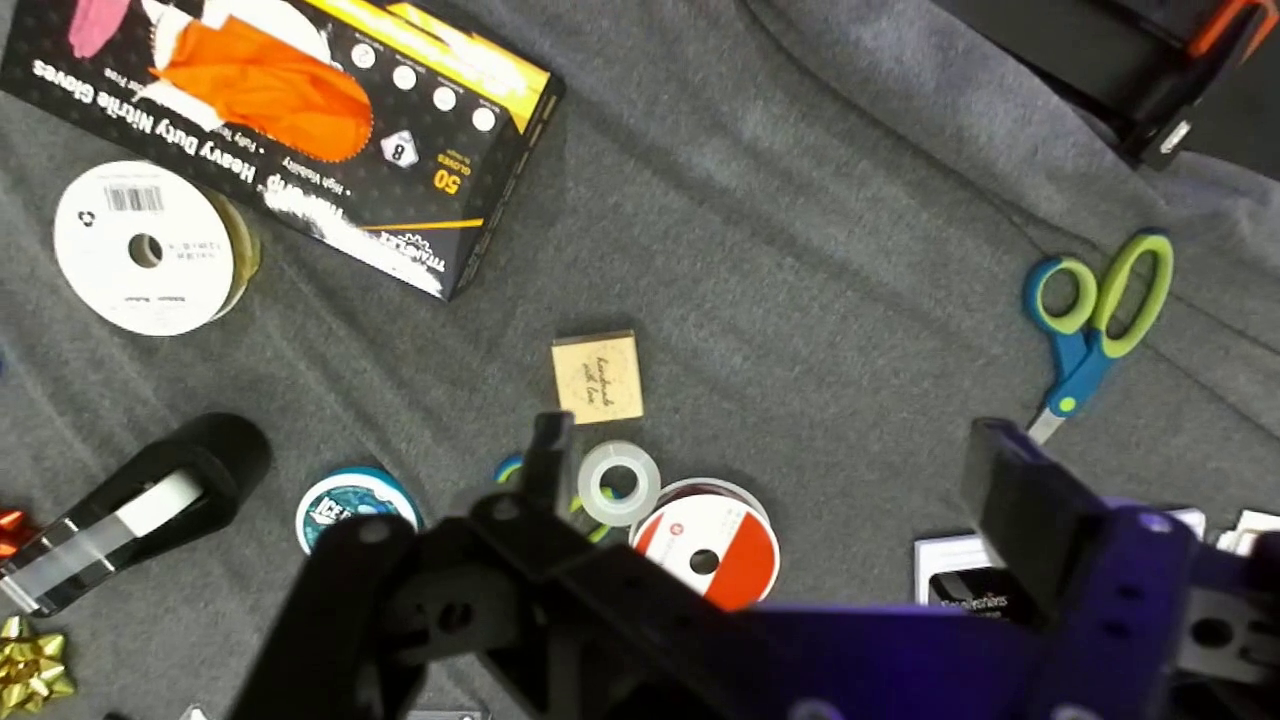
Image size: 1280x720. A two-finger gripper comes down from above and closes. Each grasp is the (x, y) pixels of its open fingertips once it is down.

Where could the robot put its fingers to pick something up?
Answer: [[543, 379], [654, 364]]

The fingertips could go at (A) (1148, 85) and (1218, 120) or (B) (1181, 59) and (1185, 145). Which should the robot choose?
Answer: A

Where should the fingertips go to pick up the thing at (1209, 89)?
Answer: [[1153, 93], [1201, 129]]

